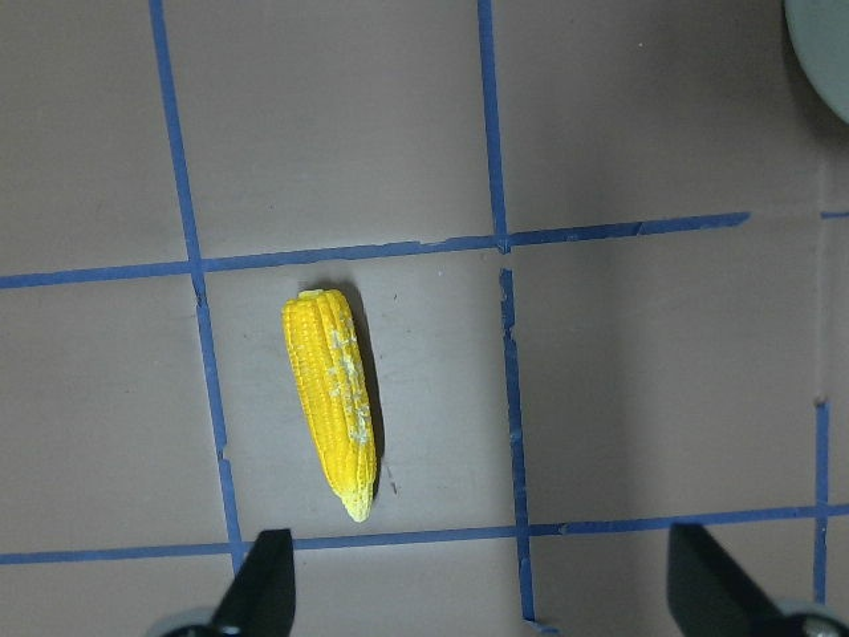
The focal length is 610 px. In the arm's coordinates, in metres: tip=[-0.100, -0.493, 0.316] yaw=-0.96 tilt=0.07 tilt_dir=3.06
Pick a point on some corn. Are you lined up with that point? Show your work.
Corn: at (323, 348)
Spot straight below the gripper: (463, 326)
Gap right in the picture: about -0.101 m
Gap up in the picture: about -0.008 m
Picture right, in the arm's axes = (cos(yaw), sin(yaw)) = (cos(-0.96), sin(-0.96)) = (0.574, -0.819)
Picture up, in the arm's axes = (-sin(yaw), cos(yaw)) = (0.819, 0.574)
Move = gap right * picture right + gap up * picture up = -0.101 * (0.574, -0.819) + (-0.008) * (0.819, 0.574) = (-0.065, 0.078) m
Goal = tip + move = (-0.100, -0.493) + (-0.065, 0.078) = (-0.165, -0.415) m
Distance to move = sqrt((-0.065)^2 + 0.078^2) = 0.102 m
Lined up (within 0.02 m)? 0.102 >= 0.02, so no
